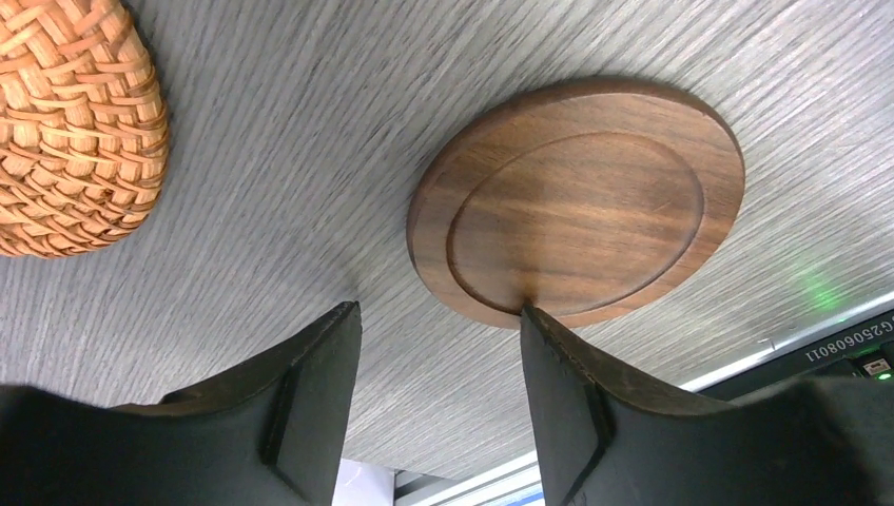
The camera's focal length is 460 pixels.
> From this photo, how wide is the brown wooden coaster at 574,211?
The brown wooden coaster at 574,211 measures 3.4 inches across.
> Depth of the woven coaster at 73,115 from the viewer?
The distance between the camera and the woven coaster at 73,115 comes out to 3.6 inches.
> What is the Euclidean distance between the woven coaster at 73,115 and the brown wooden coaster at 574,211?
The real-world distance between the woven coaster at 73,115 and the brown wooden coaster at 574,211 is approximately 4.5 inches.
